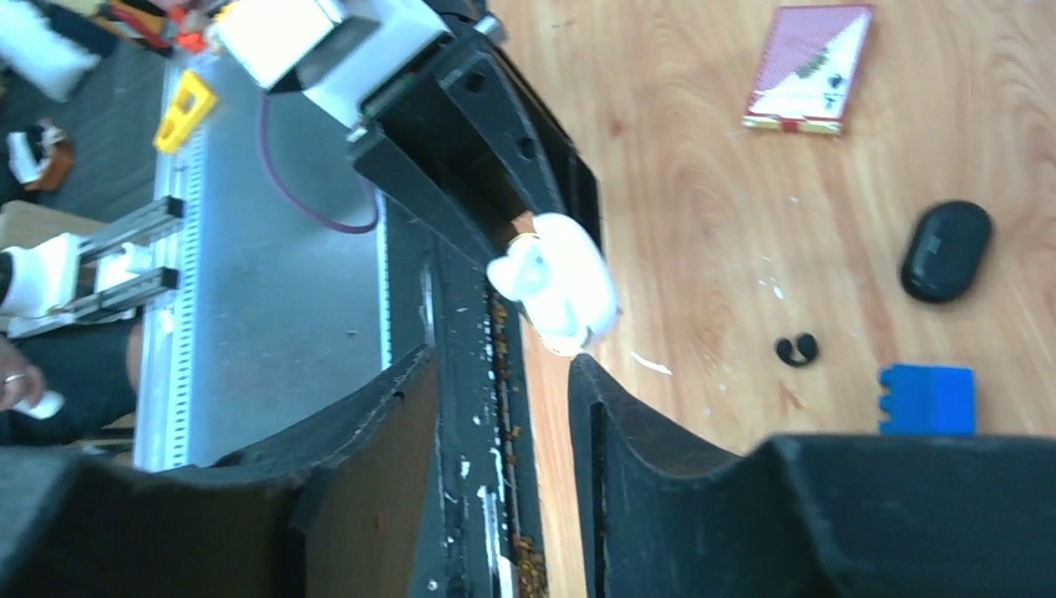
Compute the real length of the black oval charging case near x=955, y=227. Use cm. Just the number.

6.5

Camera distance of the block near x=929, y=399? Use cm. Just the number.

30.6

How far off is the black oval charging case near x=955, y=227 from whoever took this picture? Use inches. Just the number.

12.8

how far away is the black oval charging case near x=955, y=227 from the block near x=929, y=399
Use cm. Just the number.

10.7

